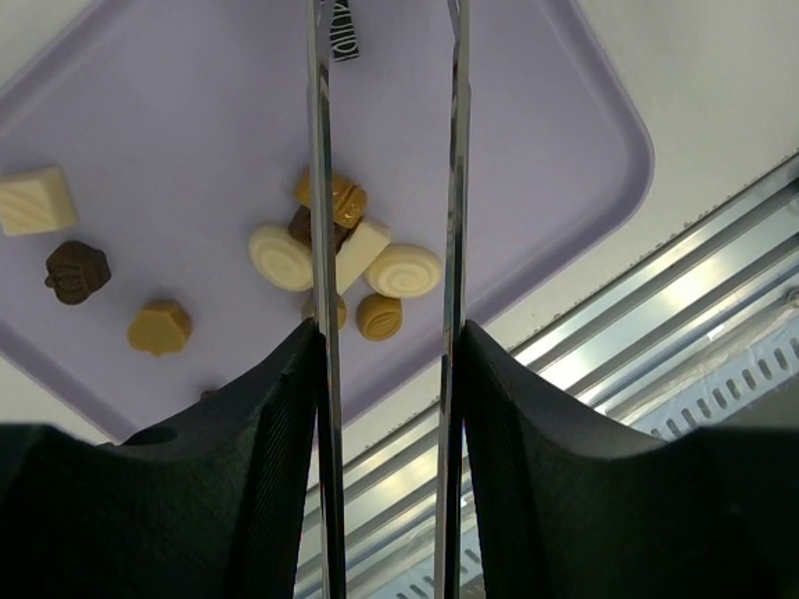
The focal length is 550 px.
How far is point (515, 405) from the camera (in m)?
0.090
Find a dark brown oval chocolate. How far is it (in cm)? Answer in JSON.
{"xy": [76, 266], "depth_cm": 24.2}
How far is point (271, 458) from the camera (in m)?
0.074
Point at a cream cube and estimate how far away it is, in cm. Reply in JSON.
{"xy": [31, 203], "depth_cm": 23.0}
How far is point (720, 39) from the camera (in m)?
0.256
